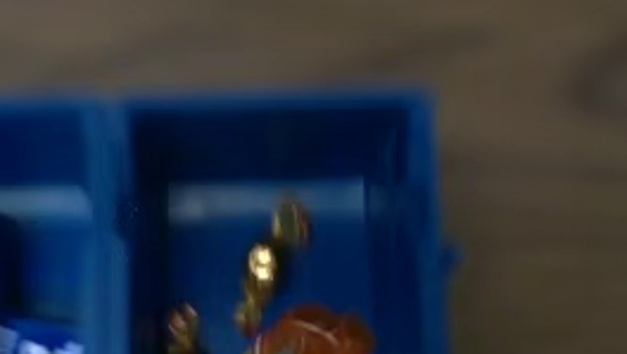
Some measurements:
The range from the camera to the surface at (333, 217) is 32.1 cm.
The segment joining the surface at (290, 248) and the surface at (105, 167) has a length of 9.8 cm.
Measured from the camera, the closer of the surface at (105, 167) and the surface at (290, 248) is the surface at (105, 167).
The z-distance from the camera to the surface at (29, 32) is 33.8 cm.
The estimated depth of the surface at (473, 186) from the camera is 33.6 cm.
